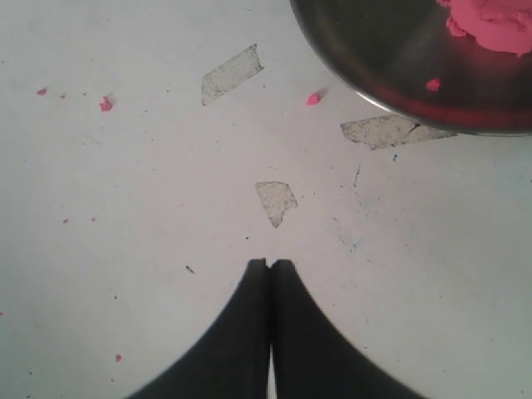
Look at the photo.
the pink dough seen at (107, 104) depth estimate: 12.2 in.
